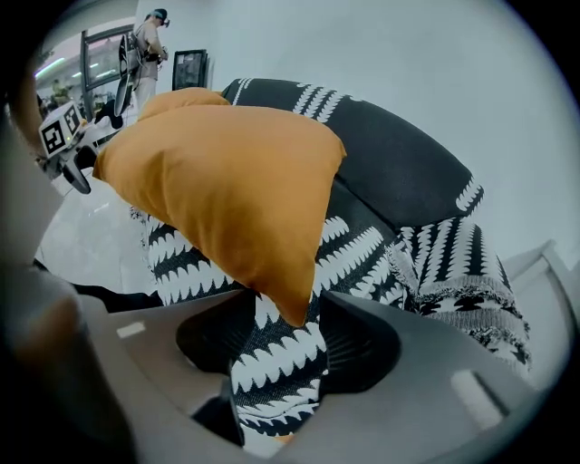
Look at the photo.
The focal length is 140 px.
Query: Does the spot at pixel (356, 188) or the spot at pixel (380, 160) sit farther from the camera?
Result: The spot at pixel (356, 188)
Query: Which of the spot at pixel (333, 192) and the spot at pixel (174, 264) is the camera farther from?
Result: The spot at pixel (333, 192)
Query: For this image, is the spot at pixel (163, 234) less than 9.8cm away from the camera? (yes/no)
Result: No
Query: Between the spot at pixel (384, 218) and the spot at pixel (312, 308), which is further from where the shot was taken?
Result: The spot at pixel (384, 218)
